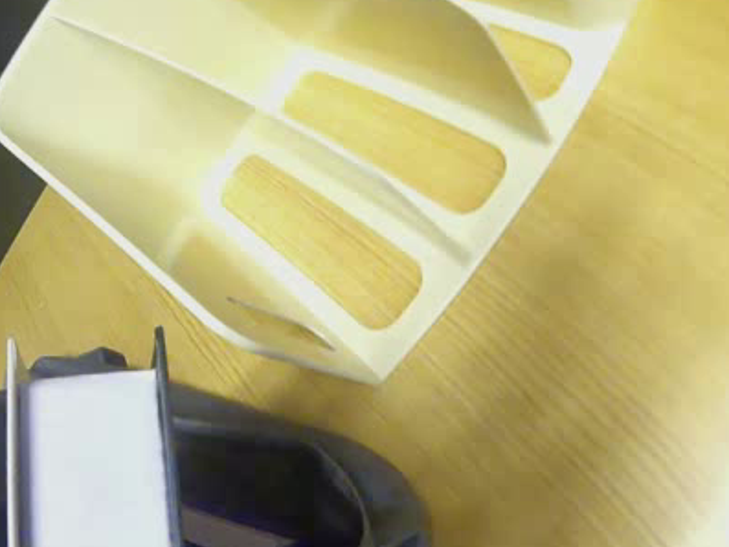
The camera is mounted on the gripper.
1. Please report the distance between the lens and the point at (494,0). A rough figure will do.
331 millimetres
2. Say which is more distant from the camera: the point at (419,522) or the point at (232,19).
The point at (232,19)
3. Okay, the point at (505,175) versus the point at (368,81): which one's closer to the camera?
The point at (505,175)
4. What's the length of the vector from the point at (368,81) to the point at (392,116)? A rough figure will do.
39 millimetres
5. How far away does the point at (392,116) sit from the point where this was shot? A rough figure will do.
376 millimetres
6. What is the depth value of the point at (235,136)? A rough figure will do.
427 millimetres
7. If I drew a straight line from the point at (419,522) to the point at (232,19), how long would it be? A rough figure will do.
364 millimetres
